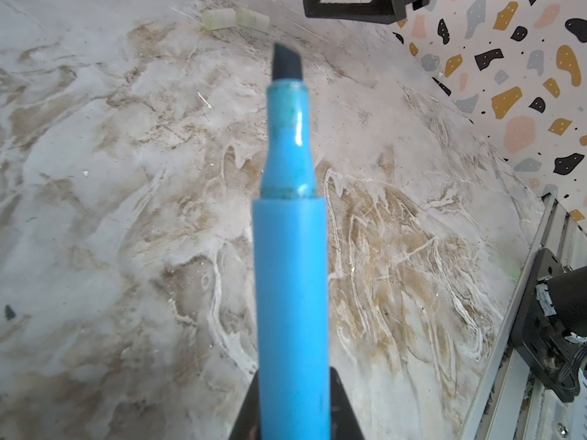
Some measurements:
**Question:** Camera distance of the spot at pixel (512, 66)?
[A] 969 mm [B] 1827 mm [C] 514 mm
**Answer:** [C] 514 mm

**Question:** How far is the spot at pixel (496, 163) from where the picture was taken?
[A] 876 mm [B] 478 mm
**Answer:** [B] 478 mm

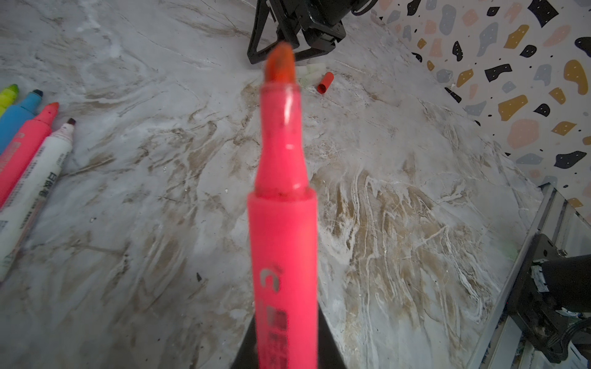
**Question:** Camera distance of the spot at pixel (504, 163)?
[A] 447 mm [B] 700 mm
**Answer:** [A] 447 mm

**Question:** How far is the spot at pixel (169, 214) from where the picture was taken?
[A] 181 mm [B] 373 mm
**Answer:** [A] 181 mm

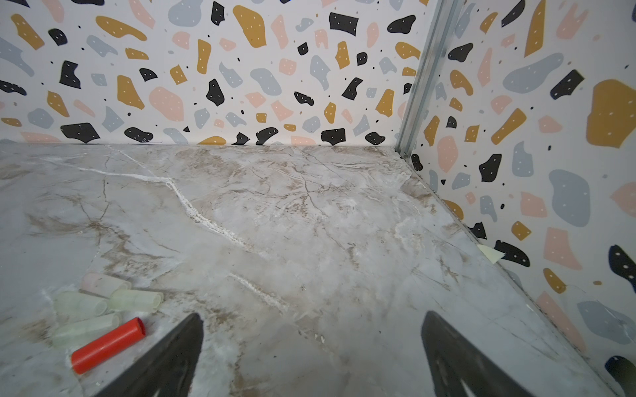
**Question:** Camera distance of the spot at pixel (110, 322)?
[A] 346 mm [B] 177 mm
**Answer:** [B] 177 mm

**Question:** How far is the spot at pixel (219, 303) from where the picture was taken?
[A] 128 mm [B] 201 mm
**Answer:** [B] 201 mm

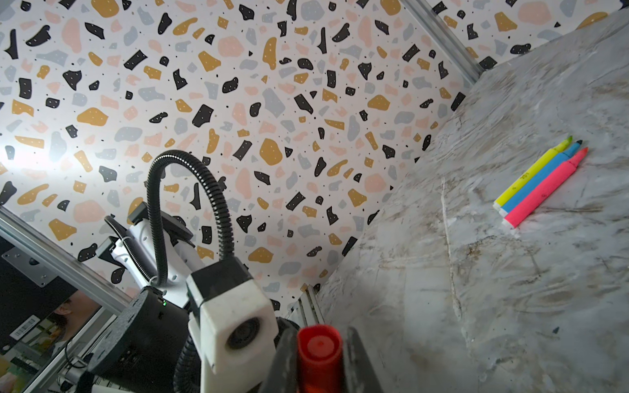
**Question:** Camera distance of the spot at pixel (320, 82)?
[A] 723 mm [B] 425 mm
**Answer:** [A] 723 mm

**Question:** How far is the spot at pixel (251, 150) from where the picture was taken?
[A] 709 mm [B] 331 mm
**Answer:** [A] 709 mm

